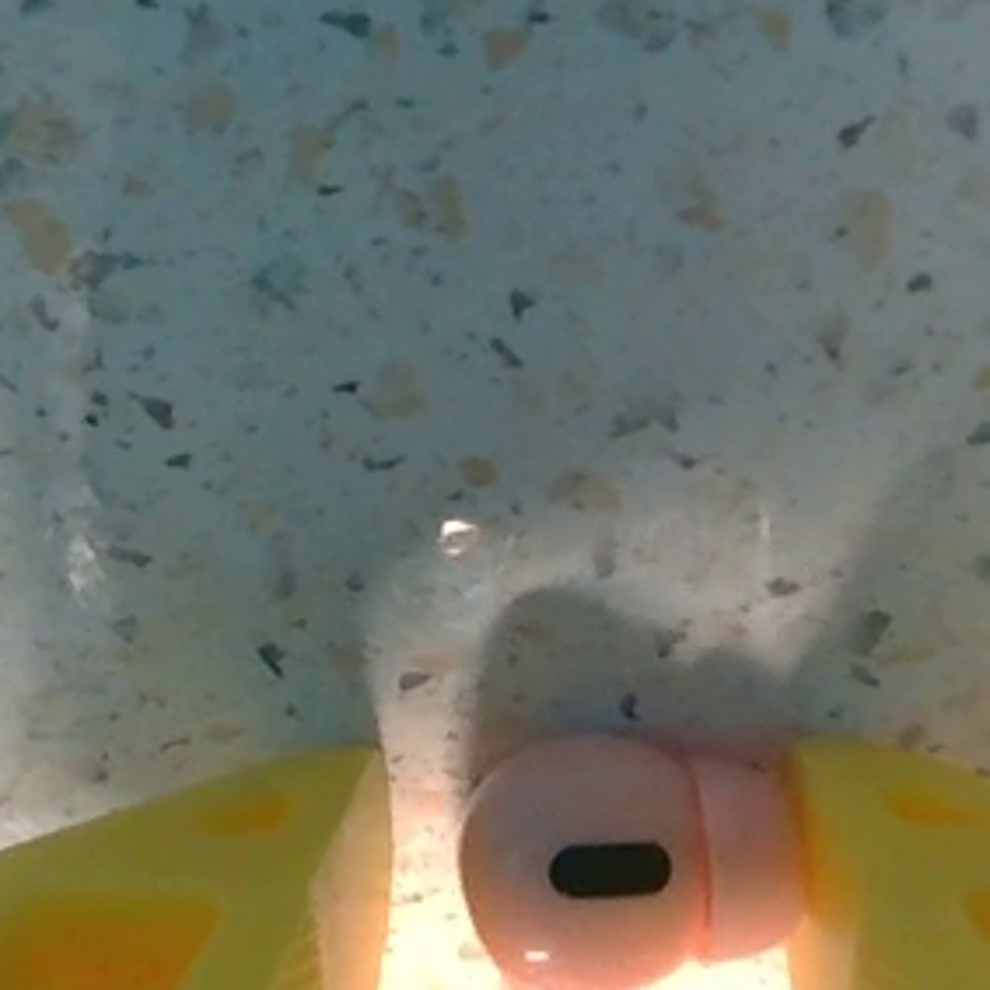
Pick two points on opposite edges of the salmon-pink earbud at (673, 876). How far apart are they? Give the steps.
Actual size ≈ 2.0 cm
Endpoints: (501, 969), (791, 814)
Size in pixels = √((791 − 501)² + (969 − 814)²) = 329 px
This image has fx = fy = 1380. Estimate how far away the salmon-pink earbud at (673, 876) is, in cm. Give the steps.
Depth = focal length × actual size ÷ size in pixels = 1380 × 2.0 ÷ 329 = 8.4 cm
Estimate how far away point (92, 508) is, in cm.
8.2
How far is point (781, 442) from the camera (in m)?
0.080
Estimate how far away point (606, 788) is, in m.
0.083
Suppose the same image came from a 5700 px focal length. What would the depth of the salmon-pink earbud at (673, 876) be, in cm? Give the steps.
Depth = focal length × actual size ÷ size in pixels = 5700 × 2.0 ÷ 329 = 34.7 cm
